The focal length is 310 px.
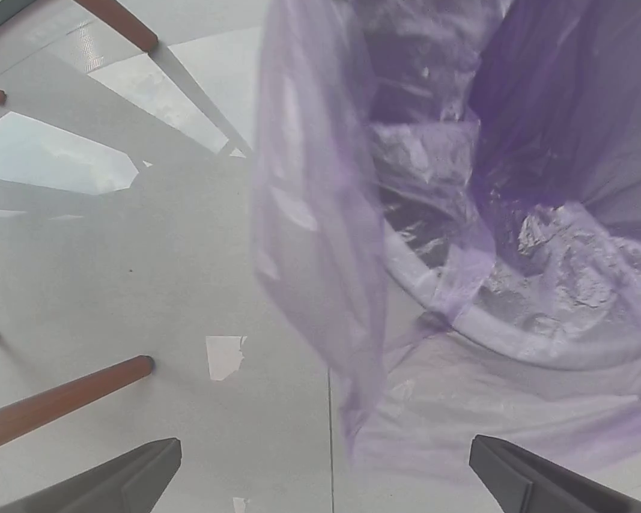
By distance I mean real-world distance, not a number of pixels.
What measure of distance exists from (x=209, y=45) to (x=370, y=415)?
1.591 feet

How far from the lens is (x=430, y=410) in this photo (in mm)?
326

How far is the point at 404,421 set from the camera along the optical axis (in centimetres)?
32.9

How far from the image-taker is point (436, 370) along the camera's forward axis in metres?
0.32

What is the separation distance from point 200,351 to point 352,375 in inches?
7.11

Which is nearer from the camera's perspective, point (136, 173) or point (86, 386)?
point (86, 386)

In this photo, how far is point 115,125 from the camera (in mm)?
350

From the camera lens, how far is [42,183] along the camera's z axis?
36.5 centimetres

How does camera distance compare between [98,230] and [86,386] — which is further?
[98,230]

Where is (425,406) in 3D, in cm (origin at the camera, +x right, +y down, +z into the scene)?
(12.3, 17.2, 32.7)

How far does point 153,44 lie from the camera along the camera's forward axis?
33.3 centimetres

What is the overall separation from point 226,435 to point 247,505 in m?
0.12

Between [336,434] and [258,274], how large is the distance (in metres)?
0.21

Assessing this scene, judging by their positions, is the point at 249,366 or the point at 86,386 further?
the point at 249,366

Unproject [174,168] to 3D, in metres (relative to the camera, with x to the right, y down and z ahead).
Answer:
(-0.170, -0.106, 0.344)

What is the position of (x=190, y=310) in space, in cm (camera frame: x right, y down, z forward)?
(-15.2, 6.2, 34.7)

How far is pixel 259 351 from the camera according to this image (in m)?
0.34

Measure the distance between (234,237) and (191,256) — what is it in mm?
58

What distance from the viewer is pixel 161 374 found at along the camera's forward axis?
1.157 ft

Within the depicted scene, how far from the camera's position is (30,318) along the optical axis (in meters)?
0.37

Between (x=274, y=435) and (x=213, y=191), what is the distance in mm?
299
